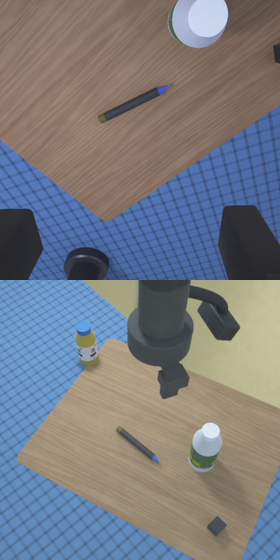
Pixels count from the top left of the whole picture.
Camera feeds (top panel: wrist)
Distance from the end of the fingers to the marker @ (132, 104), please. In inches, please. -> 9.7 in.
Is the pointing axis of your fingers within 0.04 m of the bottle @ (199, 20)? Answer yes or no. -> No.
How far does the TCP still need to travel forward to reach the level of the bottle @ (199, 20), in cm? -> 13.5 cm.
